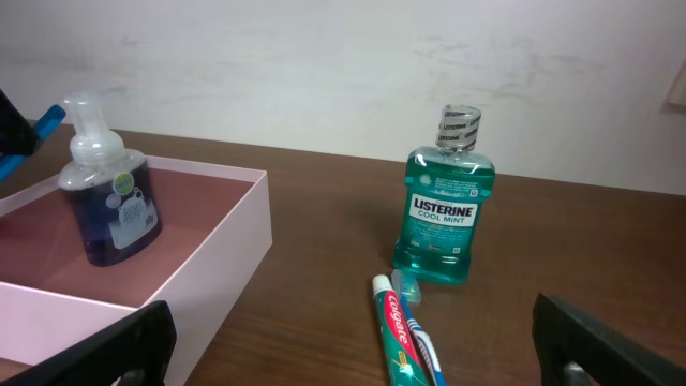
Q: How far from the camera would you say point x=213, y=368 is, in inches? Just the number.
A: 10.4
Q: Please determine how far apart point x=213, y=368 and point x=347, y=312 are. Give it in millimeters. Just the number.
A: 119
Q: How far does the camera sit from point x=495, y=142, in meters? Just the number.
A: 0.577
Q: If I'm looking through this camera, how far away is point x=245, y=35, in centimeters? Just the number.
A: 58.0
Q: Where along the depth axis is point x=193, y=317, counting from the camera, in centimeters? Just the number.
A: 25.1
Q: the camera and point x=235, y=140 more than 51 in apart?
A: no
